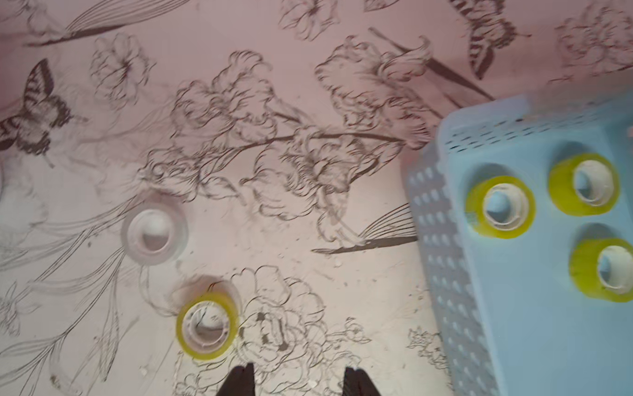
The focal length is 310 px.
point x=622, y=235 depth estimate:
28.7 cm
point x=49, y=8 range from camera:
26.9 cm
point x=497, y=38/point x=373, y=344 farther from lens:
point x=497, y=38
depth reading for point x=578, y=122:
27.4 cm
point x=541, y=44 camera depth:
30.7 cm
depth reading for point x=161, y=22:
27.7 cm
